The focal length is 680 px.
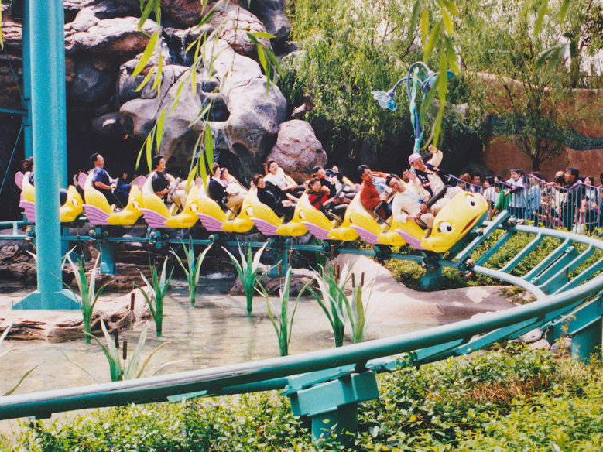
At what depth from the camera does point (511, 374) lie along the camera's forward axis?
3.36 meters

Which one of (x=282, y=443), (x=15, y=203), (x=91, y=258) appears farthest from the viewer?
(x=15, y=203)

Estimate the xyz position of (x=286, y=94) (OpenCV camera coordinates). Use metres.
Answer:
(-0.34, -3.08, 15.87)

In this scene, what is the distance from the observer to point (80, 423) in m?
2.93

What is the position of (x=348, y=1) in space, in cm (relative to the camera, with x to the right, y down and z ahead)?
(110, -525, 1575)

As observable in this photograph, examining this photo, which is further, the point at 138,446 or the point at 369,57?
the point at 369,57

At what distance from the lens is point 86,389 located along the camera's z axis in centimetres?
203

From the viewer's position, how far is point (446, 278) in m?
9.47

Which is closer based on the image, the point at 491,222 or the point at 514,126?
the point at 491,222

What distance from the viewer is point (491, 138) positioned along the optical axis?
18357 millimetres

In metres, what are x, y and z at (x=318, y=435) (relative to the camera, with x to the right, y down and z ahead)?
(0.07, 0.82, 2.64)

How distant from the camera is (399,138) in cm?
1754

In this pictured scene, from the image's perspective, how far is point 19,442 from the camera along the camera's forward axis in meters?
2.78

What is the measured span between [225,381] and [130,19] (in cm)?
1361

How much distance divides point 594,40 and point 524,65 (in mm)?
1818

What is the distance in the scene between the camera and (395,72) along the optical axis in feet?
51.9

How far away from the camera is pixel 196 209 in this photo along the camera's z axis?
33.9 feet

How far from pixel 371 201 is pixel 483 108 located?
9.61 metres

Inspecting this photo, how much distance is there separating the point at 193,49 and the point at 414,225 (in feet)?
29.5

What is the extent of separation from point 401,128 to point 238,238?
7.53m

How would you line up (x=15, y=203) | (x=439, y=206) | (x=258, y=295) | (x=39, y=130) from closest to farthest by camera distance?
(x=39, y=130) < (x=439, y=206) < (x=258, y=295) < (x=15, y=203)

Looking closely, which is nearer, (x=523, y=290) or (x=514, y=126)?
(x=523, y=290)

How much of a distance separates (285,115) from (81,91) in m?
4.36
